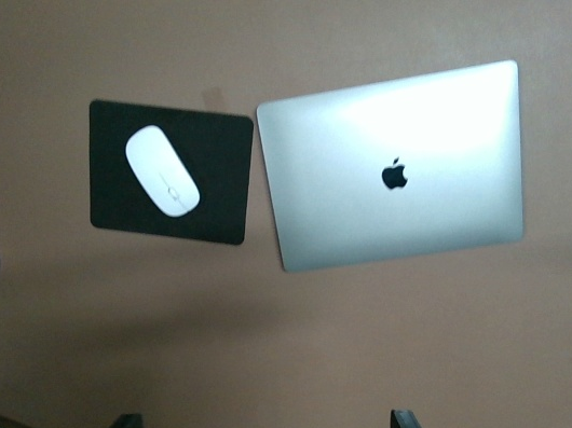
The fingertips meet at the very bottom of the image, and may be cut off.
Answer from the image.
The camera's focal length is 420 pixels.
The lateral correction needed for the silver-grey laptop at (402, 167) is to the right.
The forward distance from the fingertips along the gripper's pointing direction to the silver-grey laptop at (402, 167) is 35.6 centimetres.
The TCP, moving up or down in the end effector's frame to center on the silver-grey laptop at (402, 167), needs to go 14.8 centimetres up.
